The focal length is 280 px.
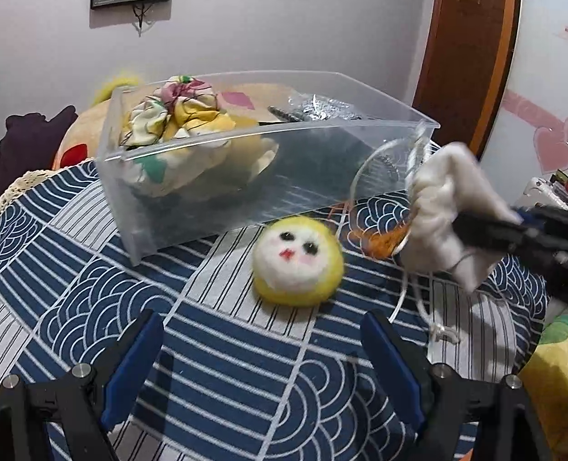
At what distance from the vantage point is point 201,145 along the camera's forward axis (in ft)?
0.428

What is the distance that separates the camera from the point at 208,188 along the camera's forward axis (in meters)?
0.153

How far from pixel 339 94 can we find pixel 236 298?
0.277m

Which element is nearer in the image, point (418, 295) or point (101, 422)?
point (101, 422)

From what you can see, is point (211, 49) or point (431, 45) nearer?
point (211, 49)

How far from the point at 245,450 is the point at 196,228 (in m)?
0.130

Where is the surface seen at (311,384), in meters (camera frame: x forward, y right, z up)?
(0.122, 0.015, -0.075)

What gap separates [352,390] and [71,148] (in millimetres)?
648

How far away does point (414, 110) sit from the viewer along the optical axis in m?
0.225

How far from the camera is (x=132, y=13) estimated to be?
90.6 cm

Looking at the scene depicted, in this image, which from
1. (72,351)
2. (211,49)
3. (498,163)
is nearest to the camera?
(72,351)

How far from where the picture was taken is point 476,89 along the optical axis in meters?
1.450

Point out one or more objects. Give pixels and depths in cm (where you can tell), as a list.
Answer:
- blue patterned tablecloth [216,399]: 11.1 cm
- wooden door [467,35]
- clear plastic bin [262,181]
- large plush [79,144]: 46.5 cm

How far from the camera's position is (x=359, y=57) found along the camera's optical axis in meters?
1.653

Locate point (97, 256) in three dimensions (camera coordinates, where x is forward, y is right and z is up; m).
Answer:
(0.160, -0.126, -0.017)

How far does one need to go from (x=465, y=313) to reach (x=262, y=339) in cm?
13.4

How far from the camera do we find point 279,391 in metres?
0.117

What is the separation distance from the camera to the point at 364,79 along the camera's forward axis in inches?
70.87
